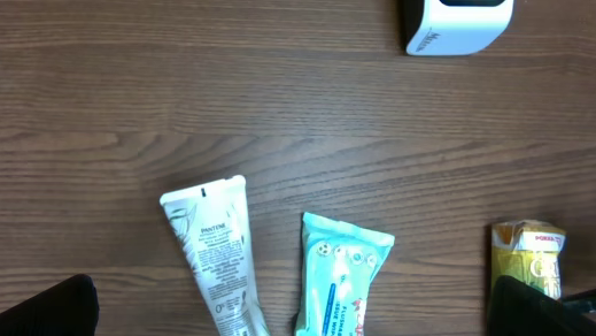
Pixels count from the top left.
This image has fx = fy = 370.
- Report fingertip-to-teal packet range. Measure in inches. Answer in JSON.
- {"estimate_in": 10.2}
